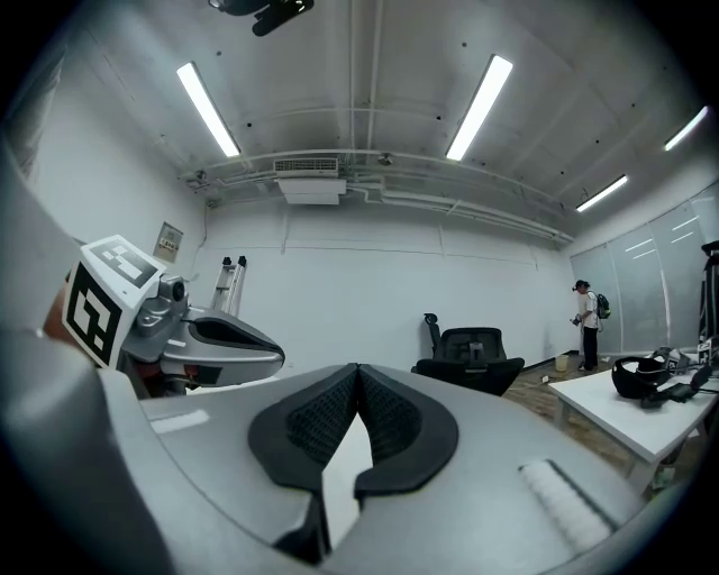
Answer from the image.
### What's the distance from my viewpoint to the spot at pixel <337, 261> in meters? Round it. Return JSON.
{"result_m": 2.7}

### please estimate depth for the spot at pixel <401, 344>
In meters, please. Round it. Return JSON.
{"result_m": 2.4}

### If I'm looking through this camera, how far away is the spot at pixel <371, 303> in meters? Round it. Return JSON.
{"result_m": 2.5}

